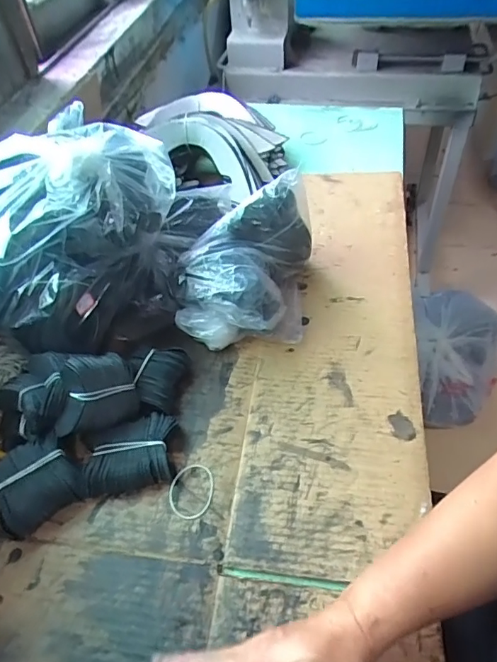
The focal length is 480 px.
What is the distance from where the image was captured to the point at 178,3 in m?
1.376

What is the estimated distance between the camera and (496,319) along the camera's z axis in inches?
58.81

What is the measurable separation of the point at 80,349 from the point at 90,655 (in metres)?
0.309

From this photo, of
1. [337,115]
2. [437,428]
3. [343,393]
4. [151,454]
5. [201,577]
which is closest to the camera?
[201,577]

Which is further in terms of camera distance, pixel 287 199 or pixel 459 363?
pixel 459 363

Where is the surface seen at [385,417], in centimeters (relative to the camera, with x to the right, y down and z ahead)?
(15.5, 9.8, 54.7)

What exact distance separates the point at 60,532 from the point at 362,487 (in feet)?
1.012

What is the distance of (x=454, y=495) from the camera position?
0.385m

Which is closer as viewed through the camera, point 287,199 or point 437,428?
point 287,199

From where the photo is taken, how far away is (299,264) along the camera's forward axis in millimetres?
674

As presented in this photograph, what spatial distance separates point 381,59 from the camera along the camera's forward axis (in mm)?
1257

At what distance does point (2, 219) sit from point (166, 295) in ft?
0.706

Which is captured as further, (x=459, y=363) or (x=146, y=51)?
(x=459, y=363)

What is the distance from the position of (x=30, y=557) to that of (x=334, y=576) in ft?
0.962

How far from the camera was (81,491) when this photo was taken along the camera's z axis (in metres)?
0.497

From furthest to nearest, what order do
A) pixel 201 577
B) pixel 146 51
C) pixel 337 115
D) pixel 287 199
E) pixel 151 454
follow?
1. pixel 146 51
2. pixel 337 115
3. pixel 287 199
4. pixel 151 454
5. pixel 201 577

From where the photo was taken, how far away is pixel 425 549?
369 mm

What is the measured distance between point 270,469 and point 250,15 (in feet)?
4.101

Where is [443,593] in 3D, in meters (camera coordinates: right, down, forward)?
(0.144, 0.194, 0.358)

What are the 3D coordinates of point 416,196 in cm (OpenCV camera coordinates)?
(69.6, -55.9, 200.2)

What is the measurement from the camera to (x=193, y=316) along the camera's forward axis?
23.90 inches

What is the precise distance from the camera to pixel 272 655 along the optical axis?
345 mm

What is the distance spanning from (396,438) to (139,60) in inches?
41.17
